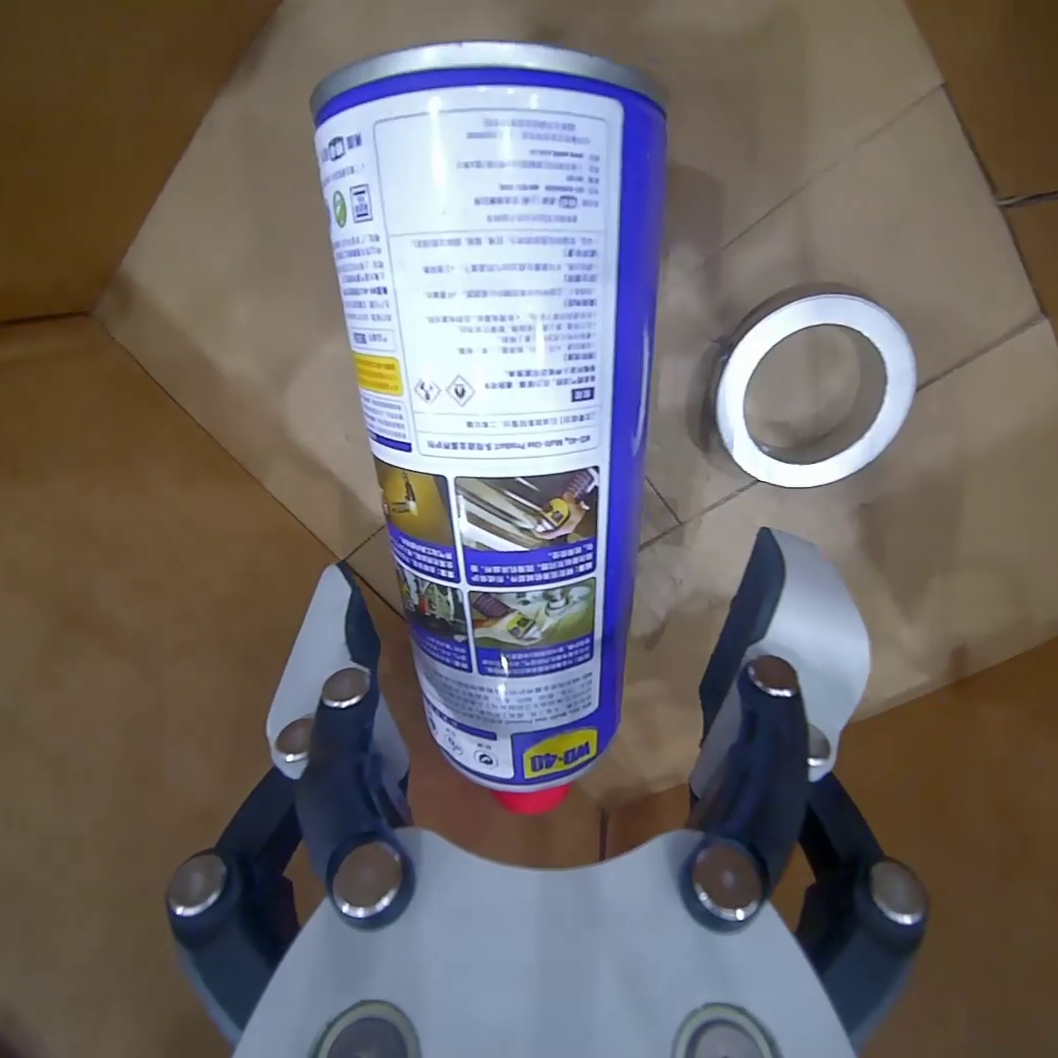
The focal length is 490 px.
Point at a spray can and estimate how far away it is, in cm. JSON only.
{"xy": [503, 400], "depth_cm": 7.5}
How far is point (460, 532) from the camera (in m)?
0.088
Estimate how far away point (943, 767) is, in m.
0.159
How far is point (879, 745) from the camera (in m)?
0.178
